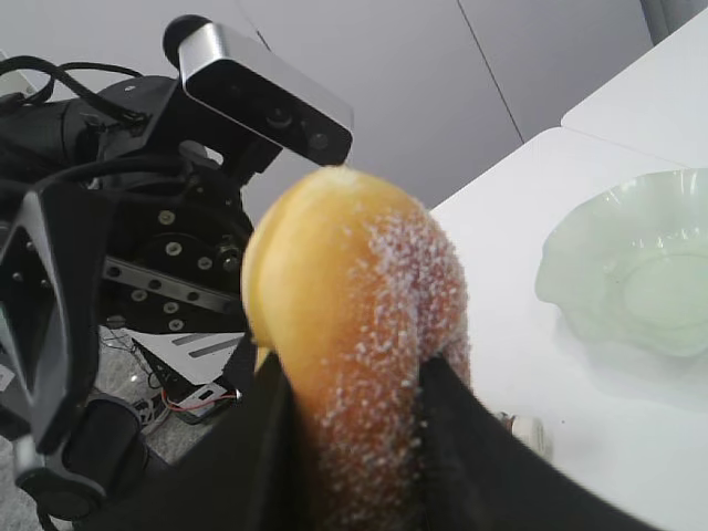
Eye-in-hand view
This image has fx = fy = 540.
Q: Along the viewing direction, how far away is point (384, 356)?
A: 8.8 cm.
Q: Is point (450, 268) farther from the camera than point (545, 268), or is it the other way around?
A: Point (545, 268).
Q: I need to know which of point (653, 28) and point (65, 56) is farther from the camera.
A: Point (653, 28).
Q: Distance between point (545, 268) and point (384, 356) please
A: 48.0 cm.
